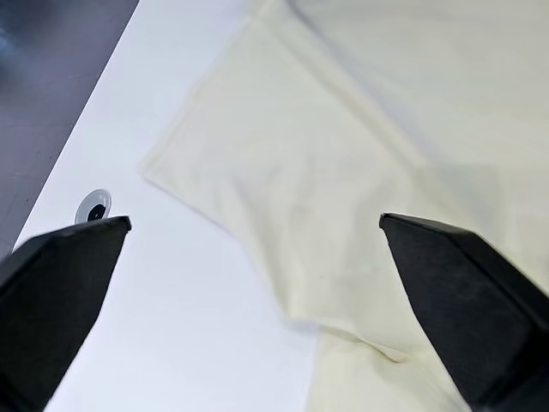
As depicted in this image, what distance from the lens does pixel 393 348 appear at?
0.526 feet

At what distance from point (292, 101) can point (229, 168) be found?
96 millimetres

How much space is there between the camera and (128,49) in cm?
49.2

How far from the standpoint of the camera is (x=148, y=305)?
0.253 meters

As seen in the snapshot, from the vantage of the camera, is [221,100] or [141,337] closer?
[141,337]

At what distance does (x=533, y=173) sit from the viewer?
16.6 cm

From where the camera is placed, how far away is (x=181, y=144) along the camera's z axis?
324 mm

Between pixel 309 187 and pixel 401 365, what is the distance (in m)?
0.142

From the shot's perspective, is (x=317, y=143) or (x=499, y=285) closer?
(x=499, y=285)

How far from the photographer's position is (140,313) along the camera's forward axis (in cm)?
25.3

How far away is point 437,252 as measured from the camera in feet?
0.224

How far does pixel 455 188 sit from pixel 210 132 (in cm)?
25.3

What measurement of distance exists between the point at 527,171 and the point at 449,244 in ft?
0.536

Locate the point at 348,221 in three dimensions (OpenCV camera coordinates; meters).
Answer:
(0.057, 0.004, 0.199)

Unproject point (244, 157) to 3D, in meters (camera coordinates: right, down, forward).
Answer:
(-0.031, -0.063, 0.271)

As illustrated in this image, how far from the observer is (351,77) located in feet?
0.821

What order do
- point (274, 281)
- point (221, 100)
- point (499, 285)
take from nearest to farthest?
point (499, 285), point (274, 281), point (221, 100)

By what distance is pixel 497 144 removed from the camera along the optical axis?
0.179 metres

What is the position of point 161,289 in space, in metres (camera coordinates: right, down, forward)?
(-0.110, 0.071, 0.253)

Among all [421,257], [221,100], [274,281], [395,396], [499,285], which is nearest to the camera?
[499,285]

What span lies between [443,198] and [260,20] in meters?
0.331

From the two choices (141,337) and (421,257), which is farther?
(141,337)

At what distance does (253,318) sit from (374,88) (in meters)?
0.224
